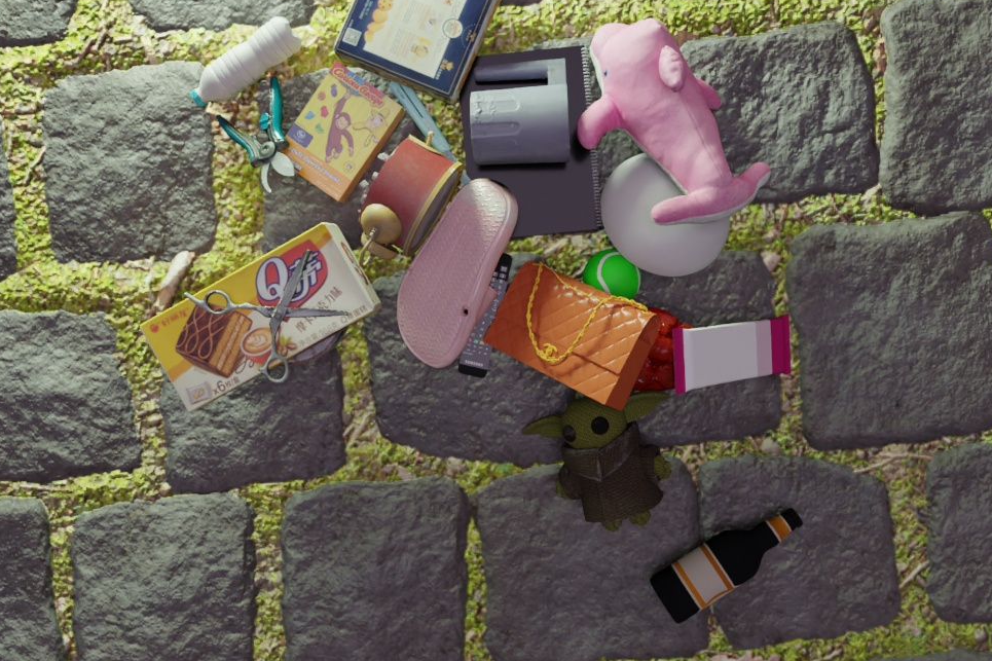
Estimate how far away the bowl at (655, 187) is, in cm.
103.3
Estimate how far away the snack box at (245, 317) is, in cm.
101.5
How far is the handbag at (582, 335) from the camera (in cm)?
101.6
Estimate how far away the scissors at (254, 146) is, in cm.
104.5
